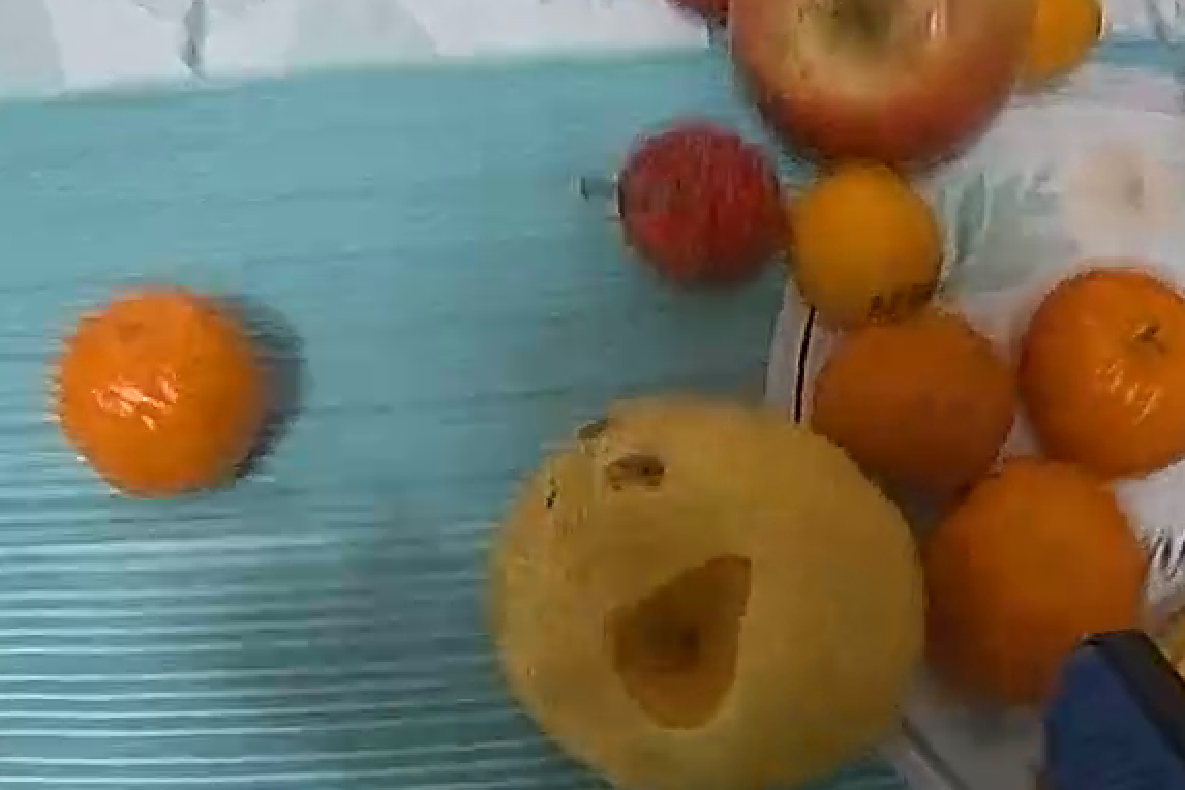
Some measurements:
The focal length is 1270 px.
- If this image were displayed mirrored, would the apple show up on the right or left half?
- Left
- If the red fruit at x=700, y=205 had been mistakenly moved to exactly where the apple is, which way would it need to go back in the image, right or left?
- Left
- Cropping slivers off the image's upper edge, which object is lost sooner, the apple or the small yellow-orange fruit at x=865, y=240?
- The apple
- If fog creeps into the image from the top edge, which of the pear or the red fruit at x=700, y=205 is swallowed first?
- The red fruit
